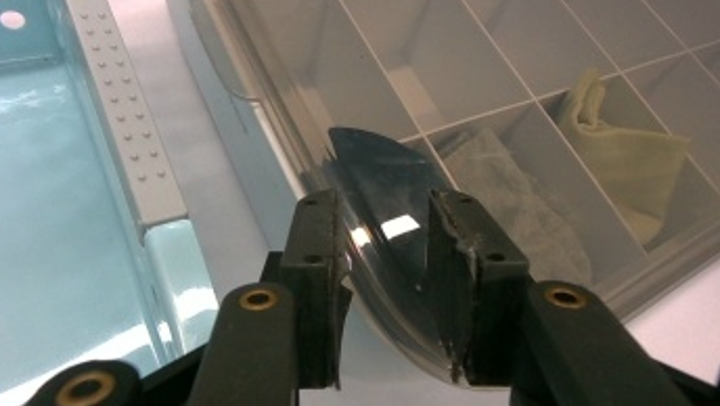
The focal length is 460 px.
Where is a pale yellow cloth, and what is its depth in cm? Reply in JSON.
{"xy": [633, 158], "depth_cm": 19.3}
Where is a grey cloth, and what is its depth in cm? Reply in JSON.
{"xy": [490, 178], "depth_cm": 17.2}
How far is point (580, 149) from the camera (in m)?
0.189
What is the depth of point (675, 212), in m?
0.199
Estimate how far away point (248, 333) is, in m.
0.063
